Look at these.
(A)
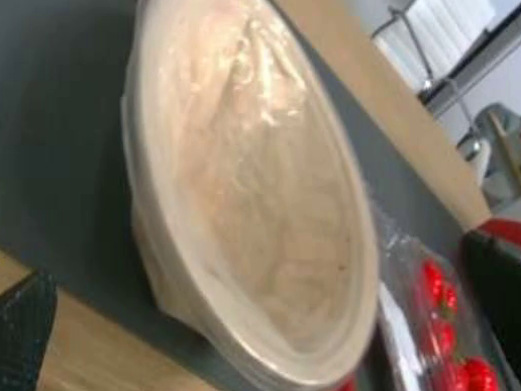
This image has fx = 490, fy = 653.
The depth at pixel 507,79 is 3210 millimeters.
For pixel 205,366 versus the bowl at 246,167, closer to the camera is pixel 205,366.
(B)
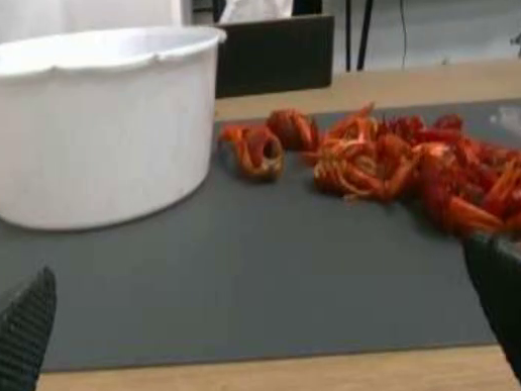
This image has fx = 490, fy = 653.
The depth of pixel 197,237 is 323 millimeters.
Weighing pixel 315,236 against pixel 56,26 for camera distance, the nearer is pixel 315,236.
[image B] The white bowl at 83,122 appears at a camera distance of 306 millimeters.
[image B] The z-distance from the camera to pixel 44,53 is 459 millimeters.
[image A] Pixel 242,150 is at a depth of 269 millimeters.
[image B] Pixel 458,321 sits 238 millimeters from the camera.
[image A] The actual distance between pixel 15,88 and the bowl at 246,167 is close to 118 millimeters.
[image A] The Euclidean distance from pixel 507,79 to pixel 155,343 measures 3433 millimeters.
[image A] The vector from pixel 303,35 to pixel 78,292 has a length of 440 millimeters.
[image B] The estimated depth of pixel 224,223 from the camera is 343 millimeters.
